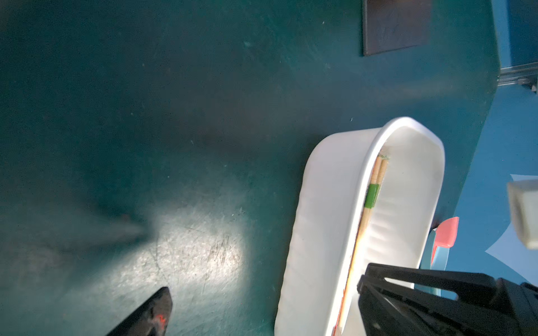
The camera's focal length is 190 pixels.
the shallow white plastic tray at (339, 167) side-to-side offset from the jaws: 0.05 m right
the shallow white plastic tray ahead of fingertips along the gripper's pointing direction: 0.06 m
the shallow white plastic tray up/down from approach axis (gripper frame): 0.03 m up
